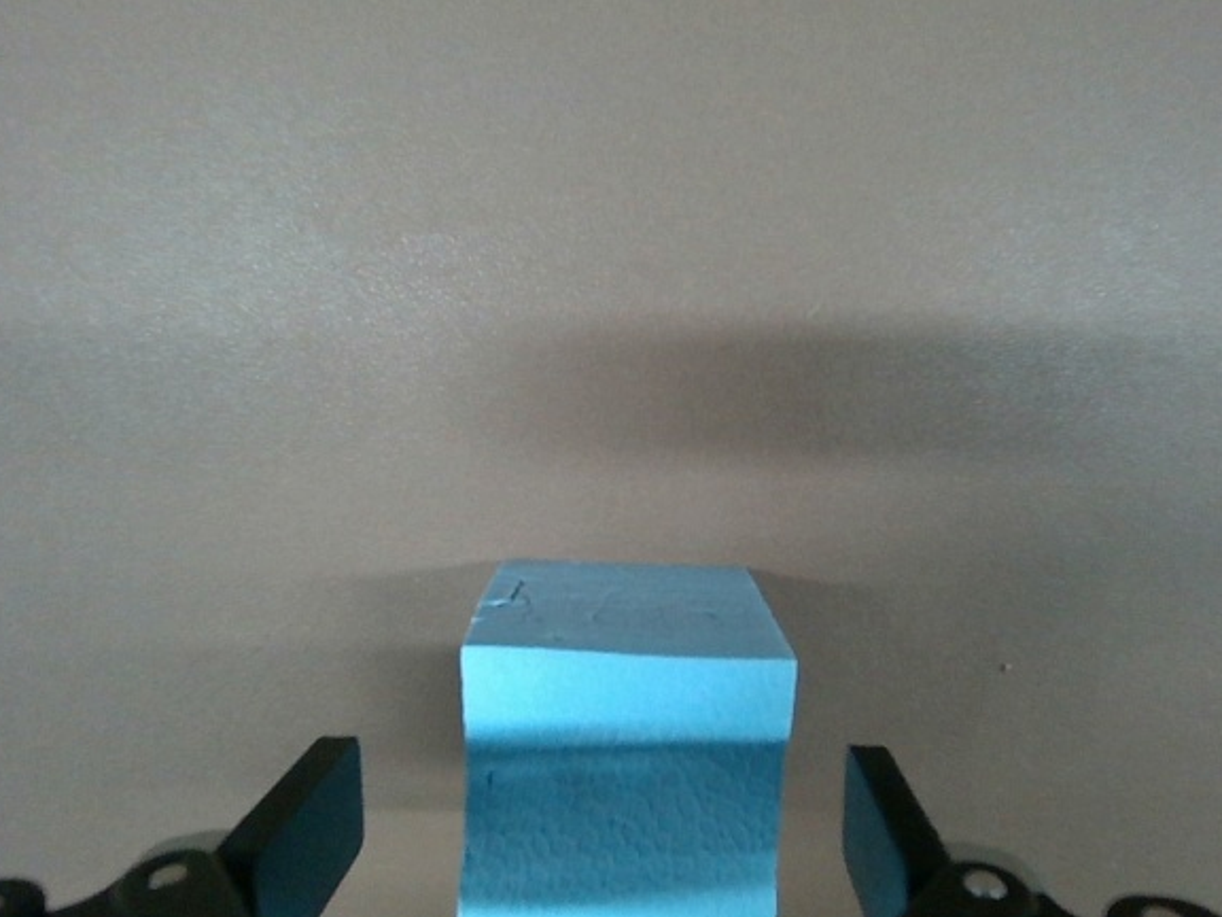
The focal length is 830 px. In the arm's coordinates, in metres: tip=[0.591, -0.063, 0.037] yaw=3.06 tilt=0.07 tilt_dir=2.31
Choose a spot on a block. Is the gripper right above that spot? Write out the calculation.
Block: at (624, 782)
Spot straight below the gripper: (604, 793)
Error right in the image ≈ 0.004 m
Error up in the image ≈ 0.011 m
Image right, in the arm's axes = (cos(yaw), sin(yaw)) = (cos(3.06), sin(3.06)) = (-0.997, 0.082)
Image up, in the arm's axes = (-sin(yaw), cos(yaw)) = (-0.082, -0.997)
Move = error right * image right + error up * image up = 0.004 * (-0.997, 0.082) + 0.011 * (-0.082, -0.997) = (-0.005, -0.011) m
New position = tip + move = (0.591, -0.063) + (-0.005, -0.011) = (0.586, -0.074) m
Length of the move = sqrt((-0.005)^2 + (-0.011)^2) = 0.012 m
Lined up (within 0.02 m)? 0.012 < 0.02, so yes
